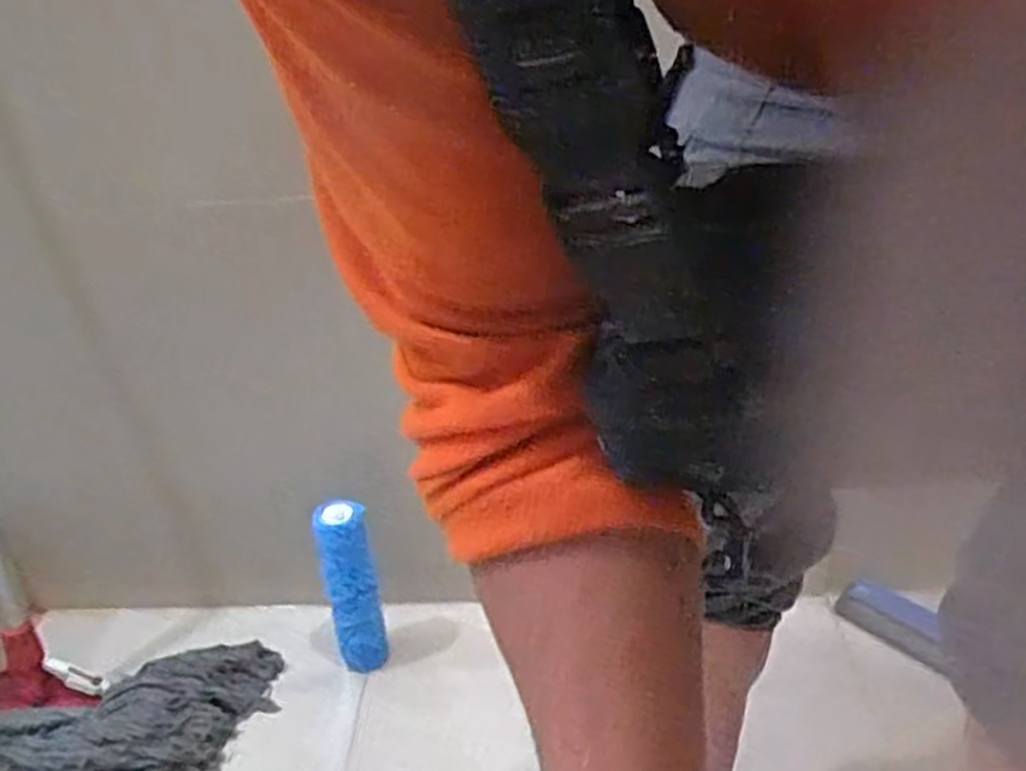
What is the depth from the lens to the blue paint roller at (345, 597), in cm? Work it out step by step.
Opposite edges: (334, 500), (367, 673)
Physical span across the view ≈ 20.8 cm
Apparent span = sqrt((367 - 334)^2 + (673 - 500)^2) = 176 px
Focal length ≈ 880 px
Distance = focal length * physical span / apparent span = 880 * 20.8 / 176 = 104.0 cm
